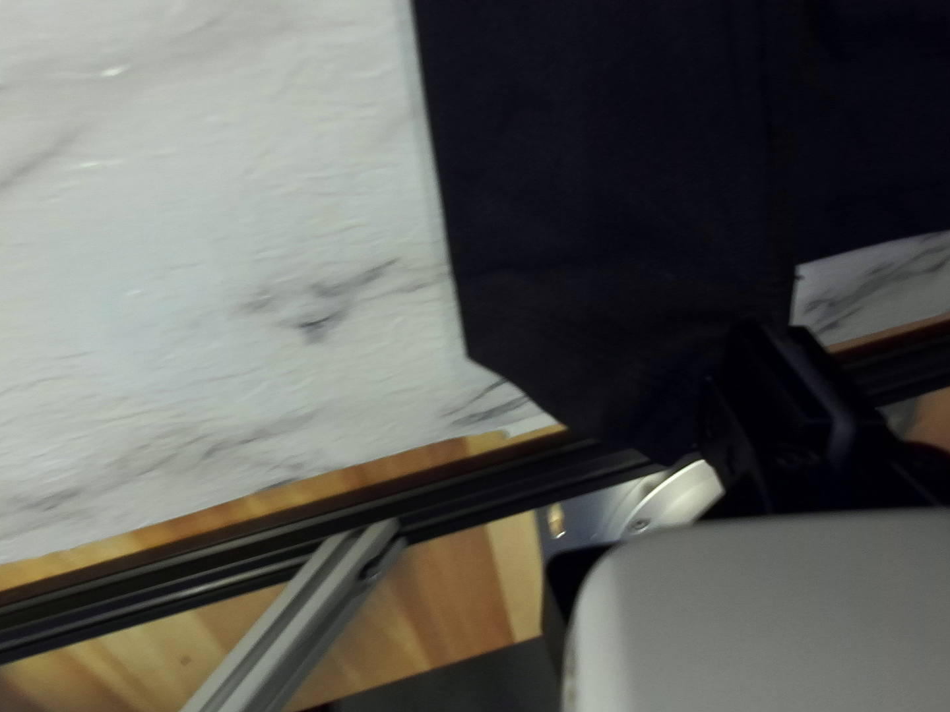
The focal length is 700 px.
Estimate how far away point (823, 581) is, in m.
0.072
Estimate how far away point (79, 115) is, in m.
0.172
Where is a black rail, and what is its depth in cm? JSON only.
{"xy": [464, 494], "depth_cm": 27.8}
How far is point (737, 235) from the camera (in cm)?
21.2
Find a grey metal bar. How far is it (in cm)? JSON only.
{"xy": [305, 620], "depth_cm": 24.5}
